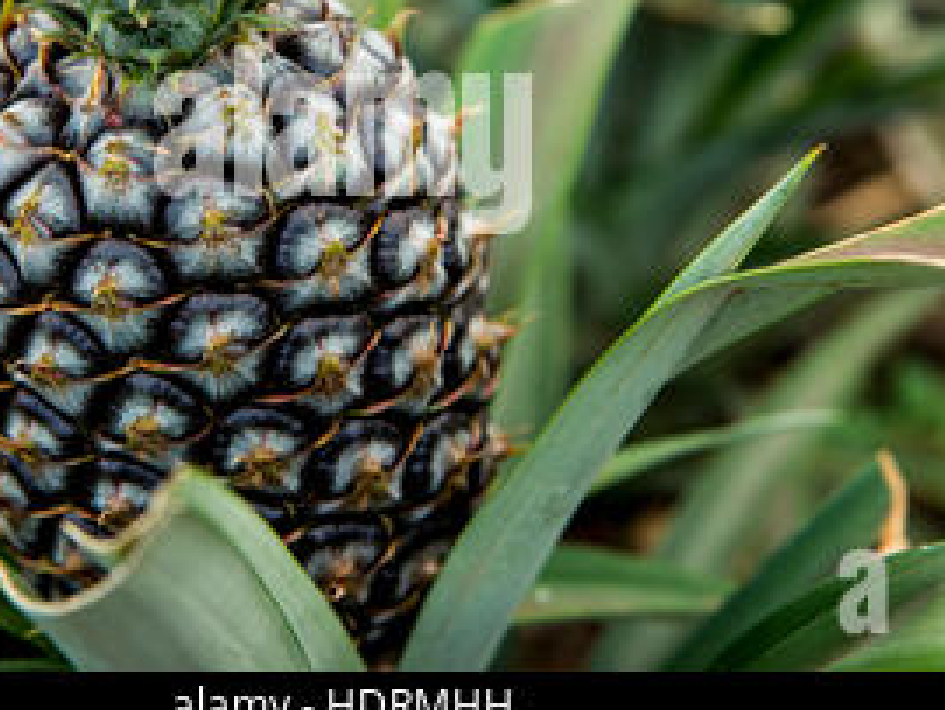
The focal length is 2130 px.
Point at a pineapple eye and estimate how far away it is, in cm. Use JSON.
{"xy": [260, 449], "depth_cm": 47.8}
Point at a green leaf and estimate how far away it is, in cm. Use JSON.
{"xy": [558, 138], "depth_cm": 57.1}
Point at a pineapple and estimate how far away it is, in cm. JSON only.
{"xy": [201, 222], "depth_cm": 46.2}
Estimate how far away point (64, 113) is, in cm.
47.7
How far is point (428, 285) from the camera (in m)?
0.486
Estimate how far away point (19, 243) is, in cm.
46.8
